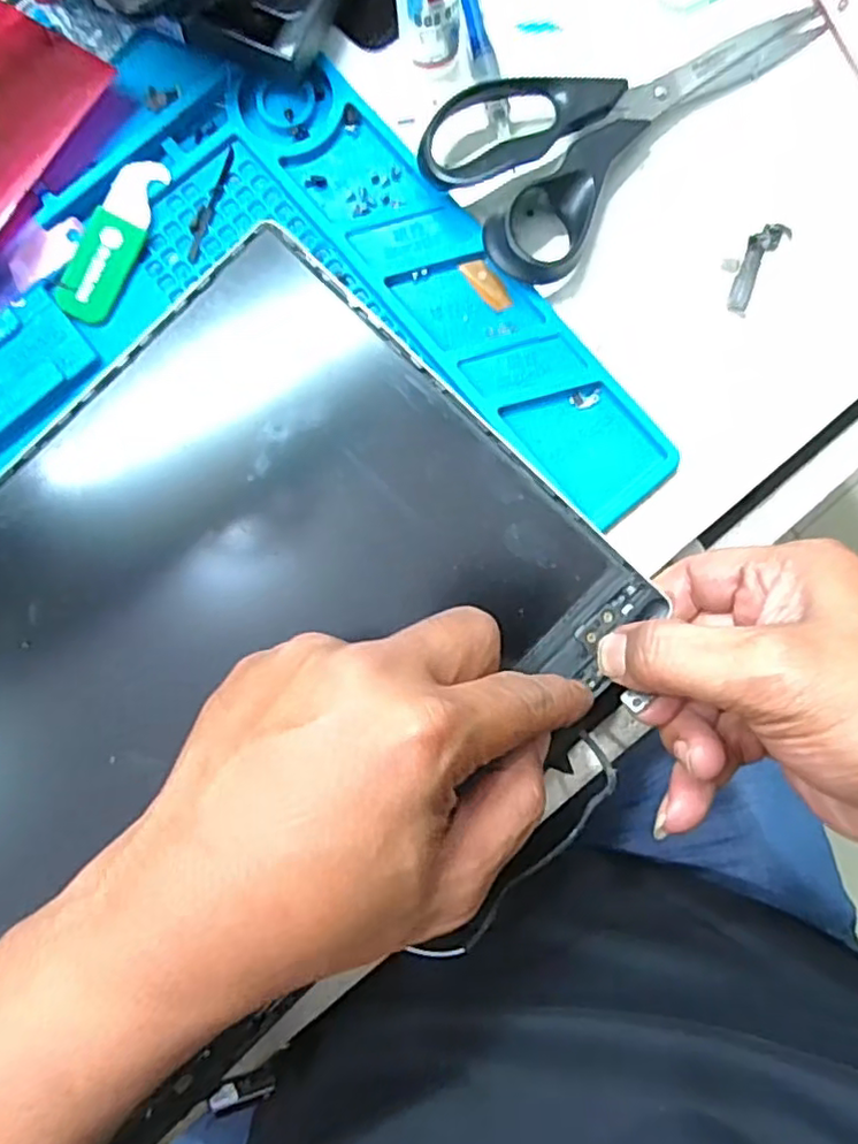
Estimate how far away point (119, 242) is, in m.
0.286
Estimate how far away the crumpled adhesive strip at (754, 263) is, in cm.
28.5
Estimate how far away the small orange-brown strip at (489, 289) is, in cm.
28.7
